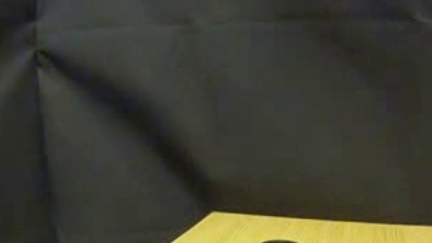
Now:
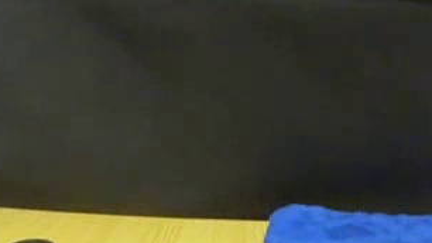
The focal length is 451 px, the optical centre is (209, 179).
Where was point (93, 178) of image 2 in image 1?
[329, 186]
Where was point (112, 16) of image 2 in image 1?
[354, 40]
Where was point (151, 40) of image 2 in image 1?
[390, 64]
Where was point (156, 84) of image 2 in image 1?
[393, 103]
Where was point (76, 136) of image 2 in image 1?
[317, 147]
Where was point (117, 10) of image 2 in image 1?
[359, 35]
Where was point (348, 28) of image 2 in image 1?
out of view
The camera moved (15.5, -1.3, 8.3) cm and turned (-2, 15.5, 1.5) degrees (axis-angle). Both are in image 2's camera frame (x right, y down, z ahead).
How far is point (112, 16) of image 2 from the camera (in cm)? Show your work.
In image 1: (354, 40)
Lens distortion: too large to triangulate
Depth ≈ 51.8 cm
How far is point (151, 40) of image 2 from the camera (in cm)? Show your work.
In image 1: (390, 64)
Lens distortion: too large to triangulate
Depth ≈ 52.6 cm
